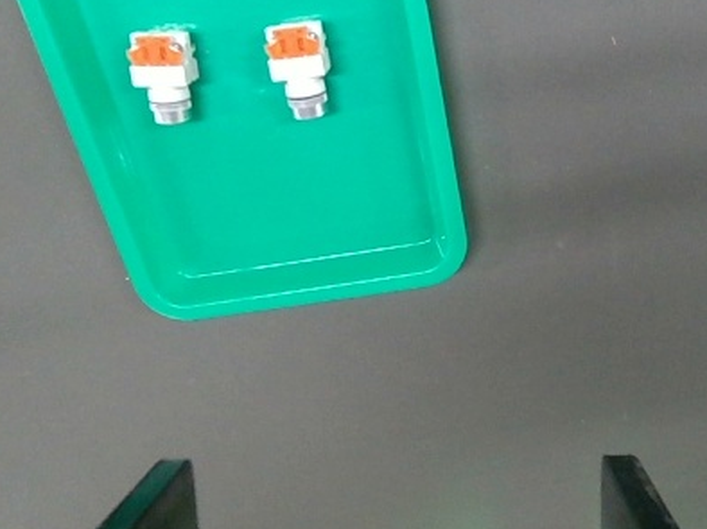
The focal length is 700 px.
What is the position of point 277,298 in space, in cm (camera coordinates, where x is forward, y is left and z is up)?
(56.2, 5.8, -2.6)

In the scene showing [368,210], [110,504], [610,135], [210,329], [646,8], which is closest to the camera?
[646,8]

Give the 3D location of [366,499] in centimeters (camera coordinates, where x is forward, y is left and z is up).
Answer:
(69.0, -1.5, -22.9)

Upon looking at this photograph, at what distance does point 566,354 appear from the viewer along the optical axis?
1.928 feet

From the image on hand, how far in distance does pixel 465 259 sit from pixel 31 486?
49.1 centimetres

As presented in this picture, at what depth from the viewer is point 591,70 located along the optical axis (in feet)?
1.566

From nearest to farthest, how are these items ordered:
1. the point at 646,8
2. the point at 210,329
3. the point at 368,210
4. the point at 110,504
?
the point at 646,8 → the point at 368,210 → the point at 210,329 → the point at 110,504

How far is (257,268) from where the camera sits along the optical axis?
1.913 ft

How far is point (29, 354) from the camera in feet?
2.147

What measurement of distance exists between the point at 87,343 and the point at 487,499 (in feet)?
1.299

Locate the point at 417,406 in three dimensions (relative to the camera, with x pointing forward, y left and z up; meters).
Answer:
(0.632, -0.059, -0.128)

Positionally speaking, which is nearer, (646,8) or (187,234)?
(646,8)

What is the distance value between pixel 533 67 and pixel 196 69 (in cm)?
24.1

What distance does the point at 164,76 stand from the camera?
49.1cm

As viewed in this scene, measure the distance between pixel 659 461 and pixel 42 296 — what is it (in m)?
0.571

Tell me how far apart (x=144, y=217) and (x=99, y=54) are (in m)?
0.124

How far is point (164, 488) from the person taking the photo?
14.3cm

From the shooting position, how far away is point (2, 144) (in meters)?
0.565

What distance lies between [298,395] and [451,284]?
0.179 meters

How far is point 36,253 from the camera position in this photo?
0.606m

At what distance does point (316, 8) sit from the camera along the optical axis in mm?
485

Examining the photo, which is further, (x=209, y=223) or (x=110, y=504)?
(x=110, y=504)

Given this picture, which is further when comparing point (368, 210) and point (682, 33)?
point (368, 210)
